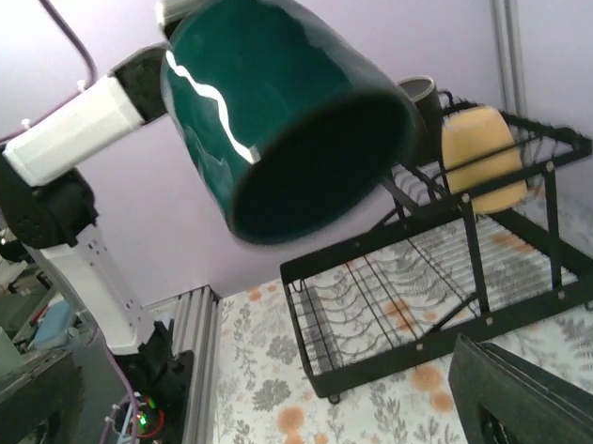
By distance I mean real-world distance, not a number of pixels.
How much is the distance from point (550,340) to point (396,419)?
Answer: Best guess: 9.0 inches.
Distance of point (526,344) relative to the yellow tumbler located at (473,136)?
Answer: ~11.7 inches
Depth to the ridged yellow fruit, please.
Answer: I can't find the ridged yellow fruit in this picture.
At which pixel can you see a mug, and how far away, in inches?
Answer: (280,119), 5.0 inches
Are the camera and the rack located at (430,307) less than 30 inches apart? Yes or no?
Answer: yes
